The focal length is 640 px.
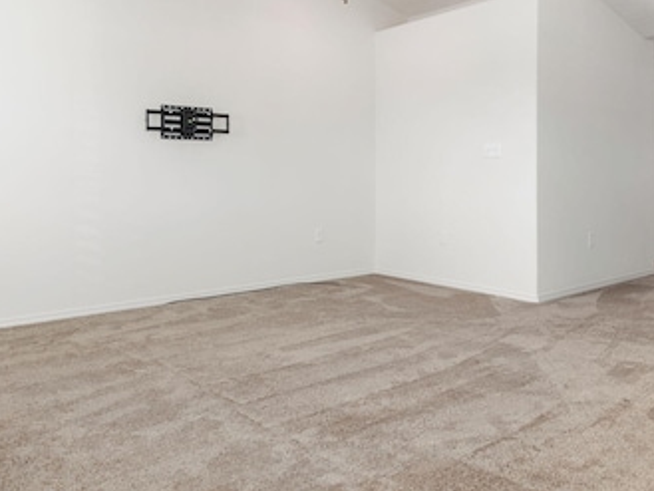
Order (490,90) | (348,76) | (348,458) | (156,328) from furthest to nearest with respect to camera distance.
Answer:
(348,76)
(490,90)
(156,328)
(348,458)

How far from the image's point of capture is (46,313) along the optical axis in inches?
190

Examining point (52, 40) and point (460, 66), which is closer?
point (52, 40)

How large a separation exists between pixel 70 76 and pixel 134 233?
1277 mm

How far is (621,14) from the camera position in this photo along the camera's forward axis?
5.79m

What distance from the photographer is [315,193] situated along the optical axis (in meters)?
6.17

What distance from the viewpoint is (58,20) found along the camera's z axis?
15.3ft

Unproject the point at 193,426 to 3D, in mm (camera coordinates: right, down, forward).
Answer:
(-557, 755, 2827)

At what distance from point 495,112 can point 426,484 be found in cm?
380

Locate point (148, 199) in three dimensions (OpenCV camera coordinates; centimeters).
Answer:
(-142, -38, 519)

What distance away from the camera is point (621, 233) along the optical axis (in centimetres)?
598

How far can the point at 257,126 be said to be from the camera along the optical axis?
573cm

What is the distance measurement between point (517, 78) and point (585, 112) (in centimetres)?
84

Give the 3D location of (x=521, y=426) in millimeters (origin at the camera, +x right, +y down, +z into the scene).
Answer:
(817, 746, 2710)

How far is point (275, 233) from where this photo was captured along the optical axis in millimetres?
5954

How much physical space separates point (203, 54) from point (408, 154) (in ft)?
7.10

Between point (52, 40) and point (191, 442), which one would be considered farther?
point (52, 40)

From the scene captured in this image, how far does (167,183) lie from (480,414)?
3362 millimetres

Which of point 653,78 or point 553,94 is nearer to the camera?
point 553,94

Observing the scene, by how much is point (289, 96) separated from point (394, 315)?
2373 mm

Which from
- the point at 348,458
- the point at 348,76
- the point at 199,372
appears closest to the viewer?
the point at 348,458

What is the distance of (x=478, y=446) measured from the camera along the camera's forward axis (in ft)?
8.30

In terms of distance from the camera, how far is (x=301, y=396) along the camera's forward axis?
315 centimetres
